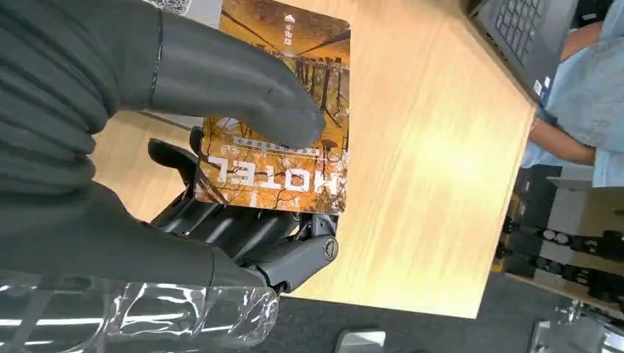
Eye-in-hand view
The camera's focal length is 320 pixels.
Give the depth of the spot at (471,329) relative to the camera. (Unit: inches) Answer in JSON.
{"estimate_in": 82.0}

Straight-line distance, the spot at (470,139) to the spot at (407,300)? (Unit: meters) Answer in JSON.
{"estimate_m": 0.229}

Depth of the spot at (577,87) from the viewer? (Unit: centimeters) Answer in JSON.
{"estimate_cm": 78.3}

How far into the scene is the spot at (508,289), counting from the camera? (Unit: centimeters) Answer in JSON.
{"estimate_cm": 233.6}

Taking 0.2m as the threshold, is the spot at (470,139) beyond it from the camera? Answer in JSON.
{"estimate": true}

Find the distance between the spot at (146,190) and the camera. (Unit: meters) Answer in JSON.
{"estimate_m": 0.208}

